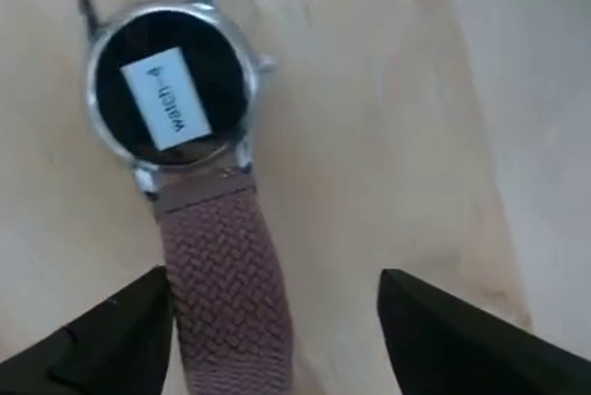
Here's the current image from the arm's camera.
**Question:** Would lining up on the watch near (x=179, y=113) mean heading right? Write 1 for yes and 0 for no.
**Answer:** 0

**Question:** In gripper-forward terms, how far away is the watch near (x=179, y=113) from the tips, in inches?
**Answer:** About 0.4 inches along the axis.

